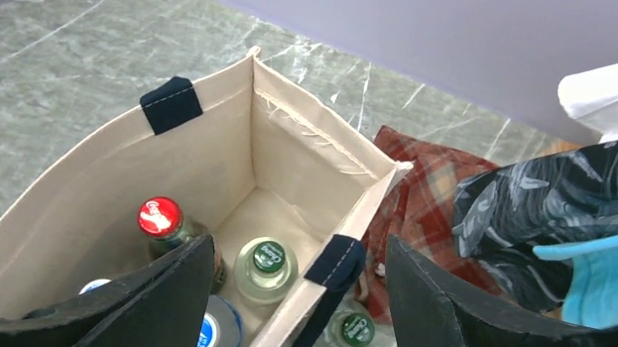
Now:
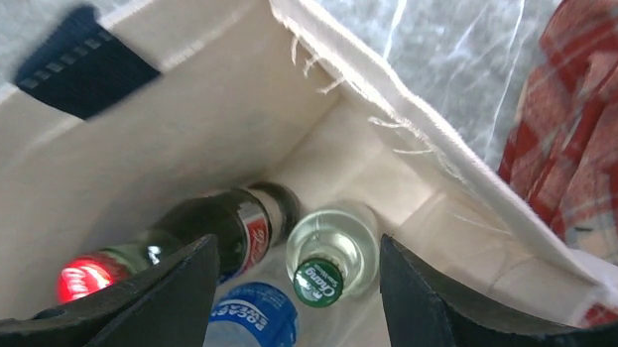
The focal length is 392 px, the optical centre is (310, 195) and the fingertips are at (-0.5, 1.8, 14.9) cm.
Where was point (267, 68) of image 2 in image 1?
[238, 129]
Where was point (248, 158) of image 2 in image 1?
[202, 211]
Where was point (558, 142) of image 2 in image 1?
[391, 209]
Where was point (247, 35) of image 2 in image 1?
[240, 103]
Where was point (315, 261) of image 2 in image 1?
[267, 242]
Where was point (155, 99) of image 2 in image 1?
[190, 131]
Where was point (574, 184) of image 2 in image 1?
[404, 230]
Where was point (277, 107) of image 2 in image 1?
[231, 167]
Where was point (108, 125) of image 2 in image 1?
[159, 144]
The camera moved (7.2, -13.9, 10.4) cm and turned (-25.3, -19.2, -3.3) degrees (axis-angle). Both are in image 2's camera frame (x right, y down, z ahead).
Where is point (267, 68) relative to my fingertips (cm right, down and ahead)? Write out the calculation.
In image 1: (238, 129)
Lens distortion: small
Without the rotation = (238, 129) rotated by (25.3, 19.2, 3.3) degrees = (382, -80)
Parallax in y = -80 - 68 = -148 px
Pixels from centre = -80 - 195 = -275 px
Depth = (focal length × move down - pixels from centre × move ahead) / parallax = (392 × (-13.9) - (-275) × 10.4) / (-148) = (-5448.8 - (-2860)) / (-148) = -2588.8 / (-148) = 17.5 cm
Right of the camera = (x - centre x) × depth / focal length = (267 - 310) × 17.5 / 392 = -1.9 cm
Down from the camera = (y - centre y) × depth / focal length = (68 - 195) × 17.5 / 392 = -5.7 cm
Offset = (right, down, depth) - fingertips = (-1.9, -5.7, 17.5) - (-0.5, 1.8, 14.9) = (-1.4, -7.5, 2.6) cm
Between the fingers? no
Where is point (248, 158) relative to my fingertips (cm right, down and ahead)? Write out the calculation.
In image 1: (202, 211)
Lens distortion: small
Without the rotation = (202, 211) rotated by (25.3, 19.2, 3.3) degrees = (339, 27)
Parallax in y = 27 - 158 = -131 px
Pixels from centre = 27 - 195 = -168 px
Depth = (focal length × move down - pixels from centre × move ahead) / parallax = (392 × (-13.9) - (-168) × 10.4) / (-131) = (-5448.8 - (-1747.2)) / (-131) = -3701.6 / (-131) = 28.3 cm
Right of the camera = (x - centre x) × depth / focal length = (248 - 310) × 28.3 / 392 = -4.5 cm
Down from the camera = (y - centre y) × depth / focal length = (158 - 195) × 28.3 / 392 = -2.7 cm
Offset = (right, down, depth) - fingertips = (-4.5, -2.7, 28.3) - (-0.5, 1.8, 14.9) = (-4.0, -4.5, 13.4) cm
Between the fingers? no
